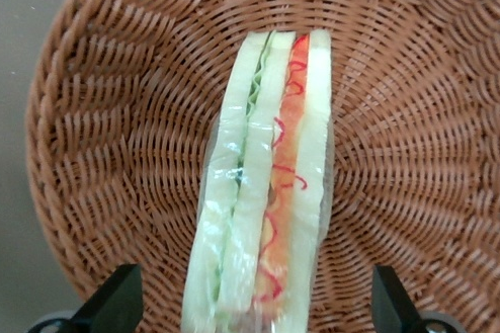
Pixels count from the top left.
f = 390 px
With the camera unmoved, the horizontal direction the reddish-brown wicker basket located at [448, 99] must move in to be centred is left.
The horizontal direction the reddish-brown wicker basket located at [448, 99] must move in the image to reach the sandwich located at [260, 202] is left.
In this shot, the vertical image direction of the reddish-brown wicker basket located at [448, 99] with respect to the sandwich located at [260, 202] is up.
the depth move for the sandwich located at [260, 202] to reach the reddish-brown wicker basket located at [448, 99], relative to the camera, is farther
